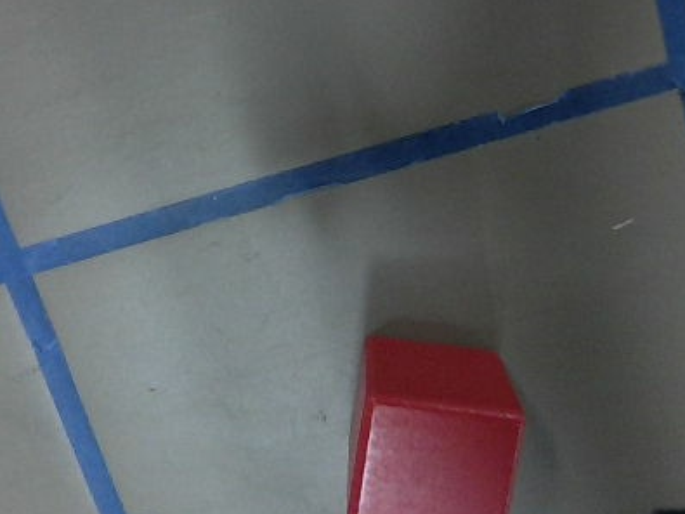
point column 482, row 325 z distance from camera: 28.3 centimeters.
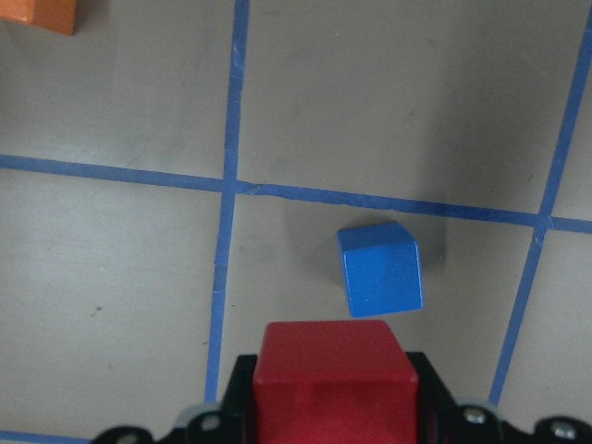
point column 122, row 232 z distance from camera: 32.2 centimeters.
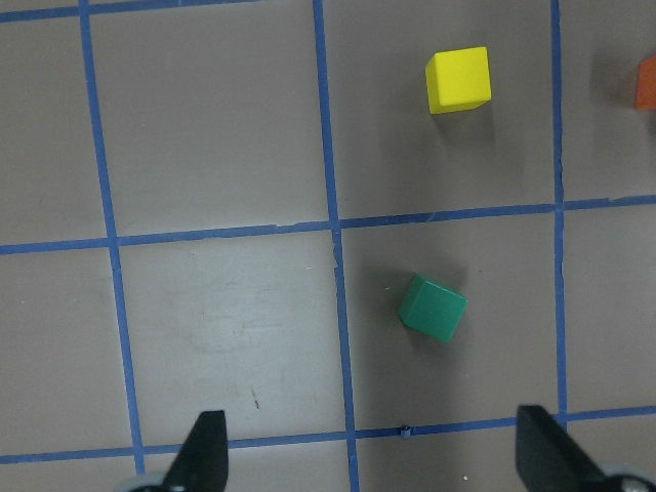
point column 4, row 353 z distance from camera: 52.0 centimeters.
